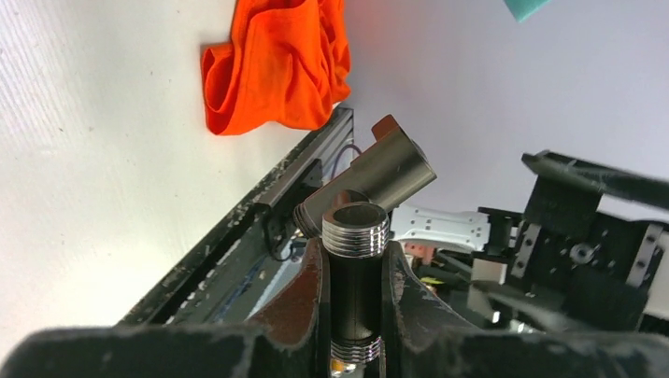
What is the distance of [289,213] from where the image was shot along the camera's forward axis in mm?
599

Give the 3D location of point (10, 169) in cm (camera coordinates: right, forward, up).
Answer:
(-18.2, 24.1, 1.1)

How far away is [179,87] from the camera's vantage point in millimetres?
361

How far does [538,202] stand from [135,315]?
35.1cm

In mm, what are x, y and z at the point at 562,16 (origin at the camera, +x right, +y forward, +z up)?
(379, 641, 287)

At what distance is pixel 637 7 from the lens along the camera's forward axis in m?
0.598

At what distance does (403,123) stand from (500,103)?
196 mm

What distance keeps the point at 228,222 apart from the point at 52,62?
0.851ft

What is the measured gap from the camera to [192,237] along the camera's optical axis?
410mm

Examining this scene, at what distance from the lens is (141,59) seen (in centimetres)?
31.8

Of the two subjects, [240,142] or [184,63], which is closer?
[184,63]

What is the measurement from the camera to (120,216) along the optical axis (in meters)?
0.321

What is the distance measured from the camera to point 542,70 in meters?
0.692

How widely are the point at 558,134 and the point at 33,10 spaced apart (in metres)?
0.776

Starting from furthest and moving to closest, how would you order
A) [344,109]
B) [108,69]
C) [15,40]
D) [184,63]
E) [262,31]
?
[344,109], [262,31], [184,63], [108,69], [15,40]

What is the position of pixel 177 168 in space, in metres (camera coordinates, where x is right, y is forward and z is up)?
(-0.140, 0.375, 0.018)

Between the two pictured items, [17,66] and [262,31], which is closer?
[17,66]

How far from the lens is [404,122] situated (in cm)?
83.4

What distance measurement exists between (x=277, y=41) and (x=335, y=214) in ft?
1.288

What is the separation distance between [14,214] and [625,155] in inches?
34.29

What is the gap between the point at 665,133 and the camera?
67.2 cm

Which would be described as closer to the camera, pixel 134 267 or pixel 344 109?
pixel 134 267

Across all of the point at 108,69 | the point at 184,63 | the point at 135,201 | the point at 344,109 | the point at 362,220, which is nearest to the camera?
the point at 362,220
